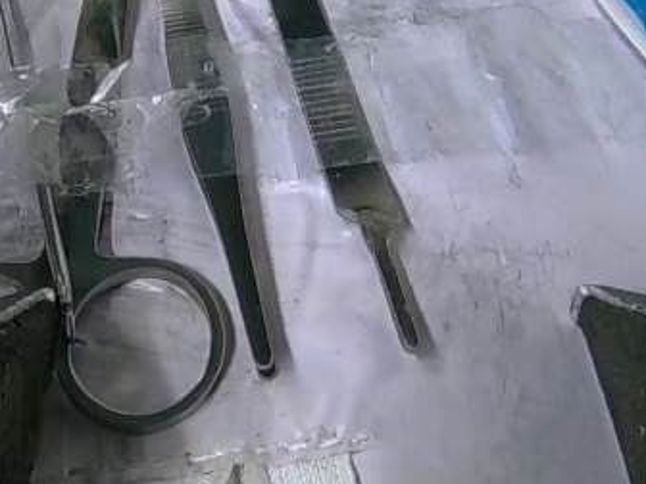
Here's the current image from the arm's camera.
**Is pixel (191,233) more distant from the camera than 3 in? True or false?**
true

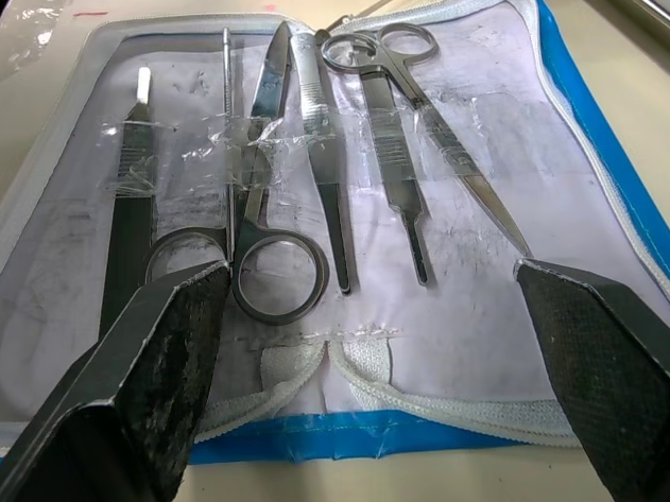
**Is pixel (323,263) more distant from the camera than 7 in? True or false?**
false

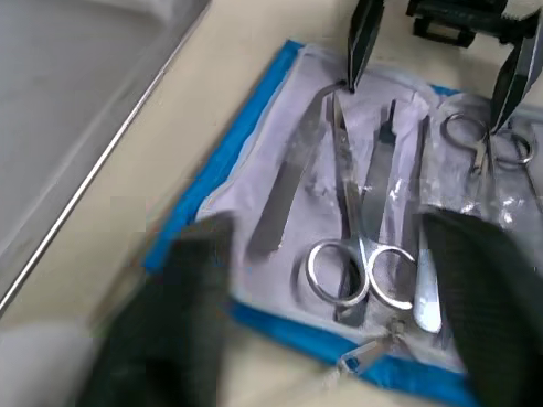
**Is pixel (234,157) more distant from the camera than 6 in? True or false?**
true

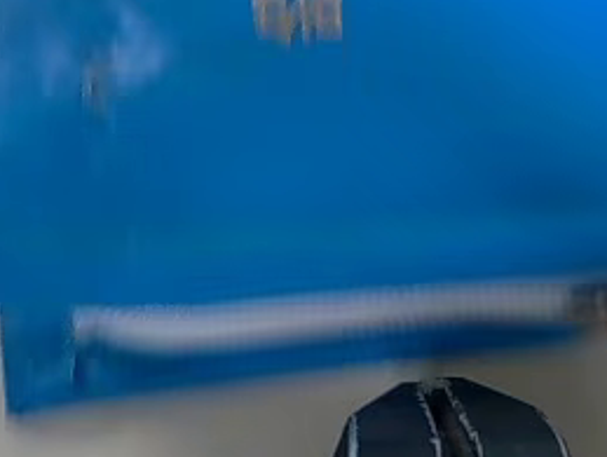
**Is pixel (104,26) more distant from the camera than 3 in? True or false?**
true

